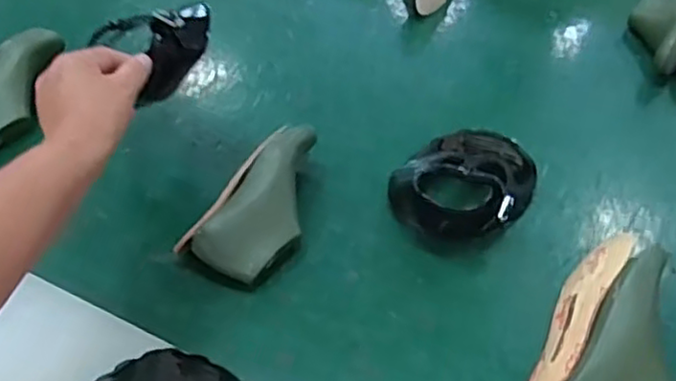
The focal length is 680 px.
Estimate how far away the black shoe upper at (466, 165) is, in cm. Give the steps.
Edge pixels: (388, 184), (536, 184)
True size ≈ 15.3 cm
Apparent size = 536 - 388 = 148 px
Depth = focal length · true size / apparent size = 680 · 15.3 / 148 = 70.3 cm
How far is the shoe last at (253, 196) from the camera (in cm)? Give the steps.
Edge pixels: (316, 133), (205, 265)
True size ≈ 16.8 cm
Apparent size = √((316 - 205)² + (265 - 133)²) = 172 px
Depth = focal length · true size / apparent size = 680 · 16.8 / 172 = 66.4 cm
